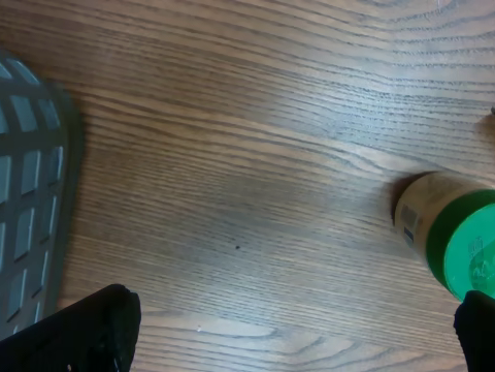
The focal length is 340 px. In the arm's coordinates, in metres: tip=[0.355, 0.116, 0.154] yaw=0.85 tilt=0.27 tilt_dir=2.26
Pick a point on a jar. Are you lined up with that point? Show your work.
Jar: at (480, 243)
Spot straight below the gripper: (284, 190)
Offset right in the picture ≈ 0.103 m
Offset up in the picture ≈ -0.012 m
Picture right, in the arm's axes = (cos(yaw), sin(yaw)) = (cos(0.85), sin(0.85)) = (0.660, 0.751)
Picture up, in the arm's axes = (-sin(yaw), cos(yaw)) = (-0.751, 0.660)
Move = offset right × picture right + offset up × picture up = 0.103 × (0.660, 0.751) + (-0.012) × (-0.751, 0.660) = (0.077, 0.069) m
New position = tip + move = (0.355, 0.116) + (0.077, 0.069) = (0.432, 0.185) m
Distance to move = √(0.077² + 0.069²) = 0.103 m
Lined up (within 0.02 m)? 0.103 ≥ 0.02, so no
